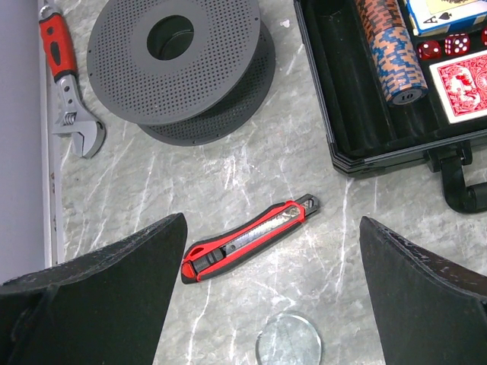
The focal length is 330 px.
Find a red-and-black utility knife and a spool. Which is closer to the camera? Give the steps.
Red-and-black utility knife: pixel (215, 255), depth ~ 33.1 cm
Spool: pixel (182, 52), depth ~ 36.8 cm
Compare the depths: 33.1 < 36.8
Closer to the camera: red-and-black utility knife
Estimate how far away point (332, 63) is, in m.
0.359
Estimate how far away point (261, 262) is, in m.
0.340
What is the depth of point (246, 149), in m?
0.371
